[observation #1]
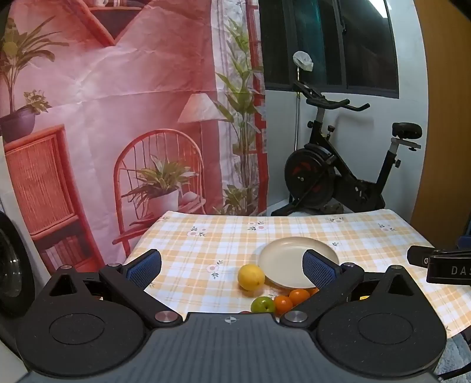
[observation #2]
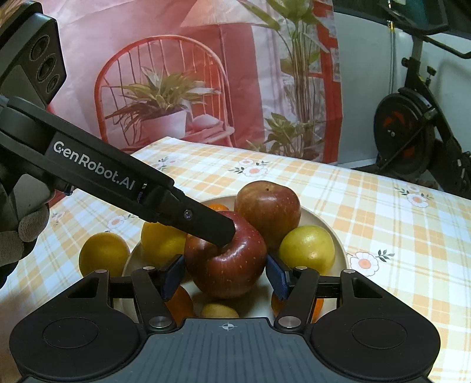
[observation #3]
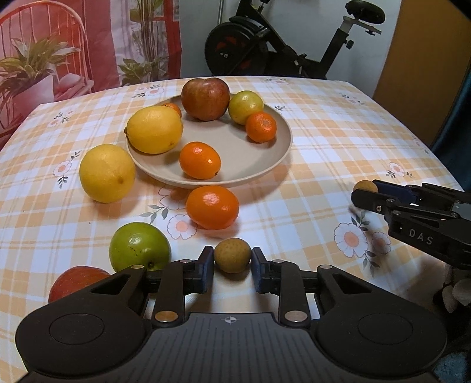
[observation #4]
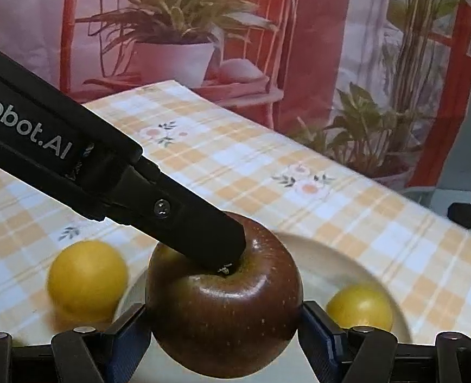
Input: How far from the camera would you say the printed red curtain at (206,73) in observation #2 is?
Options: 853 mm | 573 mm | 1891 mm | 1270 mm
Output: 573 mm
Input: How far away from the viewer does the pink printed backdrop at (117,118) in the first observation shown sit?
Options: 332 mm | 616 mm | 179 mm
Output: 616 mm
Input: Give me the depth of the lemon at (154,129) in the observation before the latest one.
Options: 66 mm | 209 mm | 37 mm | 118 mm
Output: 209 mm
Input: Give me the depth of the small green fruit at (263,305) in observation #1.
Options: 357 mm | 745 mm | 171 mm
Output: 357 mm
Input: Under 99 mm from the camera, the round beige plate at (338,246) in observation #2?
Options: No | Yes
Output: No
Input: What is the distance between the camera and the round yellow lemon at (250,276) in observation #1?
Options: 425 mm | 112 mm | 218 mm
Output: 425 mm
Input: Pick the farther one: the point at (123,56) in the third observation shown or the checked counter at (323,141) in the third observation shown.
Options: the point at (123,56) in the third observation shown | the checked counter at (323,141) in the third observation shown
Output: the point at (123,56) in the third observation shown
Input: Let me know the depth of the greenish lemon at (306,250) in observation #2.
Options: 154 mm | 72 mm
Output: 154 mm
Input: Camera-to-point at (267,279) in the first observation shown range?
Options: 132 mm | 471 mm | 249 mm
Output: 471 mm
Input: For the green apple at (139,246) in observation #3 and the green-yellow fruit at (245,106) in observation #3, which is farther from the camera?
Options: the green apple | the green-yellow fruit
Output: the green-yellow fruit
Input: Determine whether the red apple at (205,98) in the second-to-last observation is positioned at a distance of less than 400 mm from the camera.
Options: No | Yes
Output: Yes
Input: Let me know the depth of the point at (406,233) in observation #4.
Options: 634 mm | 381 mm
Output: 381 mm
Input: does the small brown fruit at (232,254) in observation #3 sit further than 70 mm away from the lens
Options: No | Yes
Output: Yes
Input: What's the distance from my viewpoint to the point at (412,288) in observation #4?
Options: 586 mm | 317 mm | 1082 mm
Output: 317 mm
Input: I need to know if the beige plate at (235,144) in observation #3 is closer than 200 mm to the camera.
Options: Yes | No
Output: No
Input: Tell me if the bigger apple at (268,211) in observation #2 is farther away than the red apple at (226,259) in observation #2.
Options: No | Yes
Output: Yes
